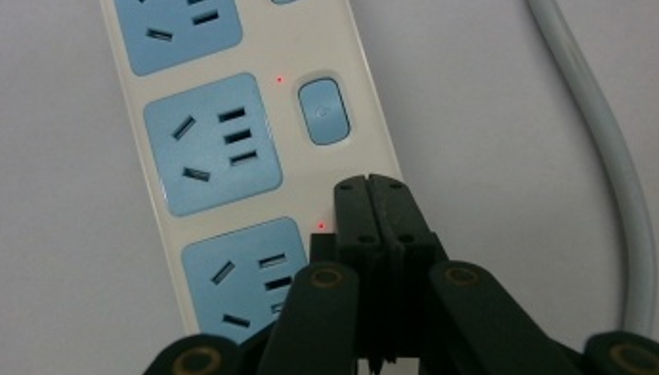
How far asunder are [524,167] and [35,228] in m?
0.176

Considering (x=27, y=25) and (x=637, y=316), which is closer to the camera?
(x=637, y=316)

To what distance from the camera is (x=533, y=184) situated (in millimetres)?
138

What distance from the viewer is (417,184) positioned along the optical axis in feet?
0.465

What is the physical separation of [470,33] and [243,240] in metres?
0.103

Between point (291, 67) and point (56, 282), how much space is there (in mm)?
117

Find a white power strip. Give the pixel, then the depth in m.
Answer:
(216, 125), 0.118 m

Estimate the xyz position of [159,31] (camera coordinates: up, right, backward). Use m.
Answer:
(0.046, -0.050, -0.121)

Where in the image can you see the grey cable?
(598, 132)

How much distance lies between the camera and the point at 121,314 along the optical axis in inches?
5.87

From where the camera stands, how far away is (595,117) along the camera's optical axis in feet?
0.440

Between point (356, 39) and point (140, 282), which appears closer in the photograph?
point (356, 39)

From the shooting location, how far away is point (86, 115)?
0.153 metres

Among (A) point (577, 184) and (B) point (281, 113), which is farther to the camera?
(A) point (577, 184)

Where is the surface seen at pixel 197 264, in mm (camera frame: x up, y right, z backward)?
(-22, -37, -117)

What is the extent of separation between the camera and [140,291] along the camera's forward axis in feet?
0.489

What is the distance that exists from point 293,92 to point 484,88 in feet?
0.224

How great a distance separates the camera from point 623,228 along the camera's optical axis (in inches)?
5.30

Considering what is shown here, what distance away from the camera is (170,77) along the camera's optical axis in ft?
0.394
